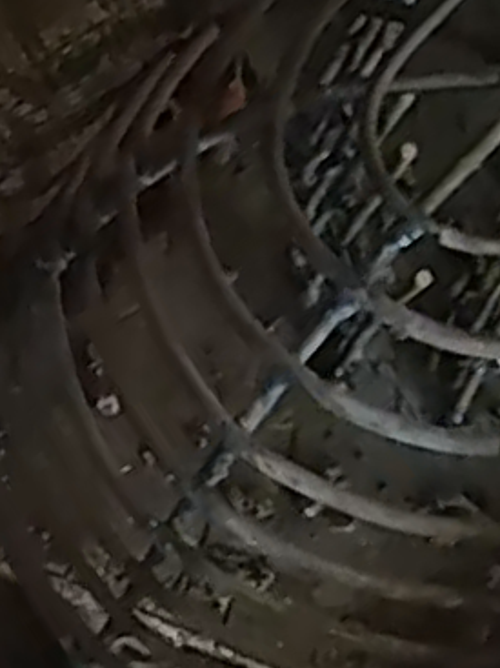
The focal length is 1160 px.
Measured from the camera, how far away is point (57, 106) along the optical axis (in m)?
0.336

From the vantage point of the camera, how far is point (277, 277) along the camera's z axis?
0.473 metres

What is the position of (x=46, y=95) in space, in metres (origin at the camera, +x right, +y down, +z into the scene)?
(-0.058, -0.067, 0.335)

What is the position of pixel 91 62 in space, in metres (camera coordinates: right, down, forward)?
(-0.045, -0.076, 0.338)

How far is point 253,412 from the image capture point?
0.907 feet

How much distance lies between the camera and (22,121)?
13.15 inches

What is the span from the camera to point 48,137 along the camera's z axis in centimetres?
33.9

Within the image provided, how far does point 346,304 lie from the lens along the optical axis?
267mm

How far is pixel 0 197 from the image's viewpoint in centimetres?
34.6

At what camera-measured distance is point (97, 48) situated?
0.339 meters

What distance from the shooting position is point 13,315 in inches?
14.32
